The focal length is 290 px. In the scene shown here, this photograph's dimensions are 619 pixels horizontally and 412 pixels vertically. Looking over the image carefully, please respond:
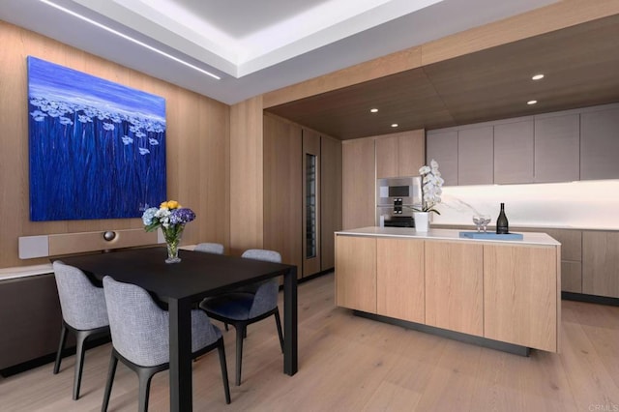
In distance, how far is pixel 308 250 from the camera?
4590 millimetres

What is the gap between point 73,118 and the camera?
2.61m

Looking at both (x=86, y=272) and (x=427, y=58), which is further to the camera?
(x=427, y=58)

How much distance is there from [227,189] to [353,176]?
232 cm

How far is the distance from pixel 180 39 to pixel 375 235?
2.65 meters

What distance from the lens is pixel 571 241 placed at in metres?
3.54

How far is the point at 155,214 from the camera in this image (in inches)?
87.0

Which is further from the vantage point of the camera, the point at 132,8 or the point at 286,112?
the point at 286,112

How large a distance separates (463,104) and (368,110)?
1145 millimetres

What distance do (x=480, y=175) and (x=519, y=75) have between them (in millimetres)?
1841

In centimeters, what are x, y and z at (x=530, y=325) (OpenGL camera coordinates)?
(167, -90, -217)

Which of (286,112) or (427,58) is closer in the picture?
(427,58)

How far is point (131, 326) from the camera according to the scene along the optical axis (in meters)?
1.41

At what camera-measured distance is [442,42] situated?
2.44 metres

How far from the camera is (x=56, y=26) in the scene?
2352mm

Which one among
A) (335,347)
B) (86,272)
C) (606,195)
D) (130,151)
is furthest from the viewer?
(606,195)

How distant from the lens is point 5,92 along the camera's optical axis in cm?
229

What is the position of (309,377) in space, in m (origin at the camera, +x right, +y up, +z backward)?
(0.00, -1.20, -2.02)

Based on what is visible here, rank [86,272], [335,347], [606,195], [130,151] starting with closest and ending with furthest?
1. [86,272]
2. [335,347]
3. [130,151]
4. [606,195]

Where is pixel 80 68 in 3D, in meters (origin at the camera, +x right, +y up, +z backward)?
(-2.15, 1.30, -2.70)

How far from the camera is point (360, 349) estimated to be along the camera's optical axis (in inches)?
94.7

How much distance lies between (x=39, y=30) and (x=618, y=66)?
5.03m

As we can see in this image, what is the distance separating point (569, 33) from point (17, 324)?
176 inches
